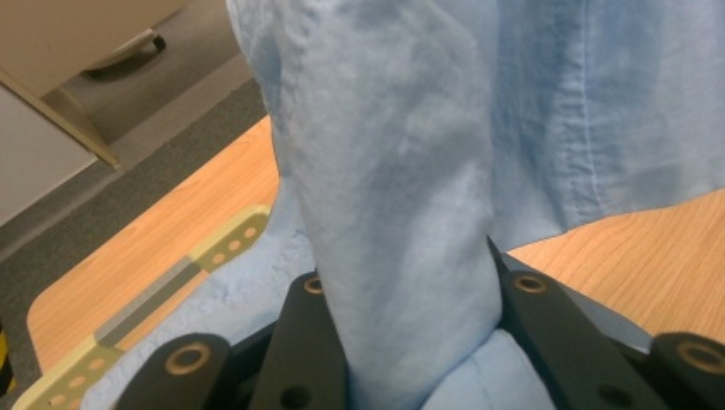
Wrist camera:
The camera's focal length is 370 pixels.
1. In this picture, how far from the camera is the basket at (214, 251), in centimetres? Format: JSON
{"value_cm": 27.4}
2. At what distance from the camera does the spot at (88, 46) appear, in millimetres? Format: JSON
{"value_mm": 1169}
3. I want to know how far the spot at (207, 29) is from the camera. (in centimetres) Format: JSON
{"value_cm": 174.4}
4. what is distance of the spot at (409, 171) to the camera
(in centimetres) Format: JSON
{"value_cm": 6.1}
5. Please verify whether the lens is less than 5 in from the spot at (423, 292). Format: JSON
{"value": true}
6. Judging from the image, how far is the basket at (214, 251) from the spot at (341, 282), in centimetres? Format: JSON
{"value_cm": 23.9}
